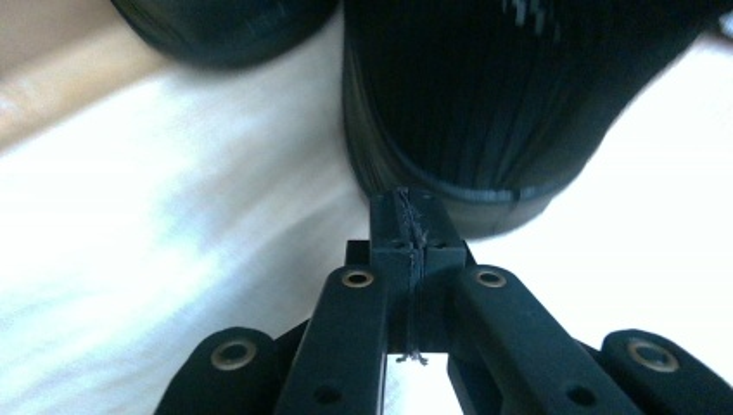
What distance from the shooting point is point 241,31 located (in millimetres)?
131

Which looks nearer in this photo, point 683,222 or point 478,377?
point 478,377

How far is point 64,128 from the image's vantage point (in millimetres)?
148

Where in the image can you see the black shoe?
(484, 104)

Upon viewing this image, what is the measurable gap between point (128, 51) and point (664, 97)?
0.792ft

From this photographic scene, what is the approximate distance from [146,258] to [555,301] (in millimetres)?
156

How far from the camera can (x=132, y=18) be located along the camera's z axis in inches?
5.42

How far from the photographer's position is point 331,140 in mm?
157

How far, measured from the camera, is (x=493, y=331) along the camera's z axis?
0.197 ft

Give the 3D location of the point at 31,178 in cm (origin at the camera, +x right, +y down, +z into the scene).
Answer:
(-12.8, -1.1, 14.2)

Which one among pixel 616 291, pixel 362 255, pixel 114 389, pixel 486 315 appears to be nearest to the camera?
pixel 486 315

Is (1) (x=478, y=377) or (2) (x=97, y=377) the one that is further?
(2) (x=97, y=377)

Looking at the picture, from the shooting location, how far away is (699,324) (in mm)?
148

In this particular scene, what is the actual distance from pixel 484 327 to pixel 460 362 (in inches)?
0.76

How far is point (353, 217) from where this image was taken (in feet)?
0.488

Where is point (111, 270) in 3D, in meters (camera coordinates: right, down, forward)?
(-0.093, 0.023, 0.135)

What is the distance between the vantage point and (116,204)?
0.466ft

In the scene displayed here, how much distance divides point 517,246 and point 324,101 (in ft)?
0.330
